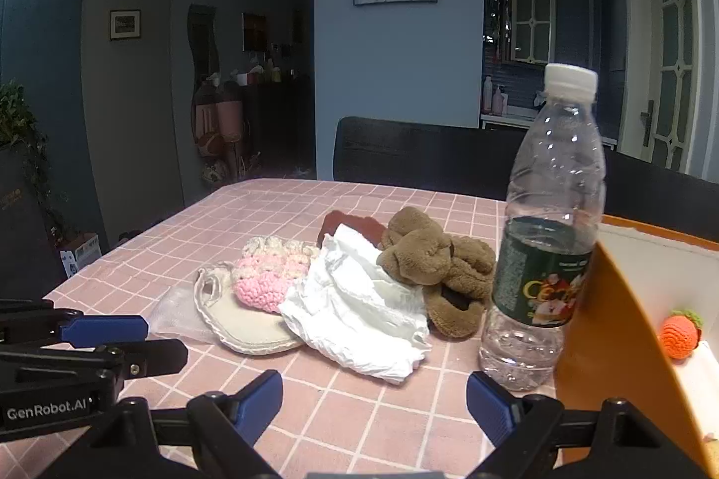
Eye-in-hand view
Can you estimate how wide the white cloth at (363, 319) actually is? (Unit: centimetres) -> around 11.0 centimetres
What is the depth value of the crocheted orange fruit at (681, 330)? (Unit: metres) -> around 0.255 metres
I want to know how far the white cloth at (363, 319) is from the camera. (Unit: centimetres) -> around 28.2 centimetres
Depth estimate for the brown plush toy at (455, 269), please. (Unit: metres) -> around 0.304 metres
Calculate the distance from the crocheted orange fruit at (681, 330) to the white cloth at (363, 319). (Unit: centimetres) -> around 28.7 centimetres
